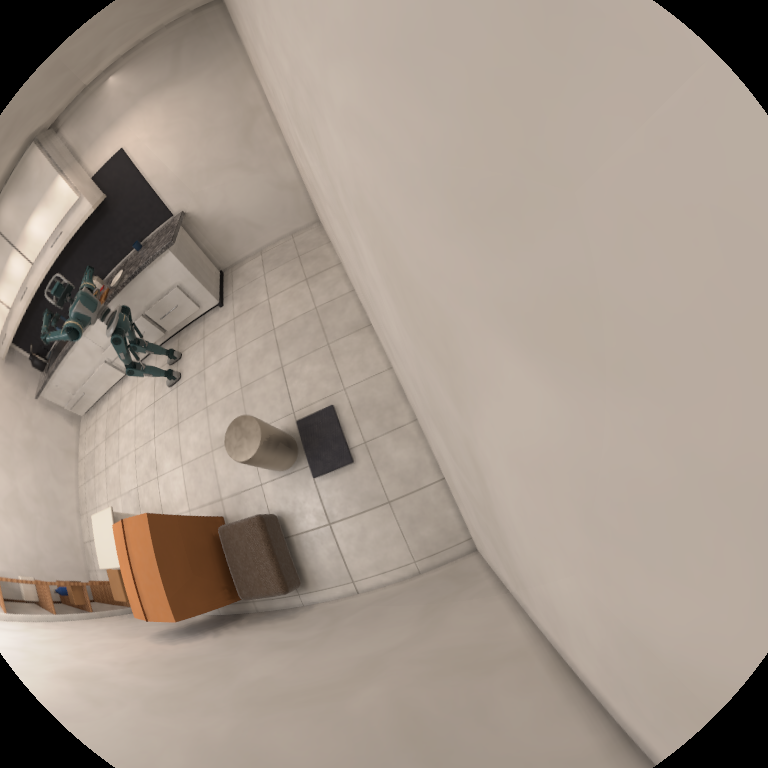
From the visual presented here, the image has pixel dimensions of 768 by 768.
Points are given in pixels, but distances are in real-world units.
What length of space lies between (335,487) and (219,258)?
2.610m

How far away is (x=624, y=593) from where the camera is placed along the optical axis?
9.5 centimetres

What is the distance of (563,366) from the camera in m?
0.120

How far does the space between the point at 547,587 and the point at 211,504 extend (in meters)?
2.113

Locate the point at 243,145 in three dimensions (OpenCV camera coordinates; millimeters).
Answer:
(-1202, -2040, 1591)

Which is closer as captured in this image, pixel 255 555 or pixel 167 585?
pixel 167 585

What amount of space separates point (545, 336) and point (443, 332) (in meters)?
0.190

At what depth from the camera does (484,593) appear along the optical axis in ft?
2.327

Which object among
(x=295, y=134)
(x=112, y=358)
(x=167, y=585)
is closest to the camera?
(x=295, y=134)

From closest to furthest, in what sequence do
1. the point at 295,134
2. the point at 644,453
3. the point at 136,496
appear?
the point at 644,453, the point at 295,134, the point at 136,496

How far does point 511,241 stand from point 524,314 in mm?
40

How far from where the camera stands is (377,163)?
0.222 m

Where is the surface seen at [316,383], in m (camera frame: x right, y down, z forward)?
(-0.454, -0.003, 1.864)

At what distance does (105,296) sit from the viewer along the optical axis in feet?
5.150

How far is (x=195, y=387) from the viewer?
2.082 meters

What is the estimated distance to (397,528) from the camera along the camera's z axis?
1.427 m

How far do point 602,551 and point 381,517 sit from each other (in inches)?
58.96

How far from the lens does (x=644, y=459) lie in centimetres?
7.7

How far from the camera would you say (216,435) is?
1860mm

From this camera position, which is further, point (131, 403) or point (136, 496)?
point (131, 403)

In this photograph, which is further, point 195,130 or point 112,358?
point 112,358

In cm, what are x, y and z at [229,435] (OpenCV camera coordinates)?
(-83.8, 27.9, 135.9)

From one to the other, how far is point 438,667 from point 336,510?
120.8cm
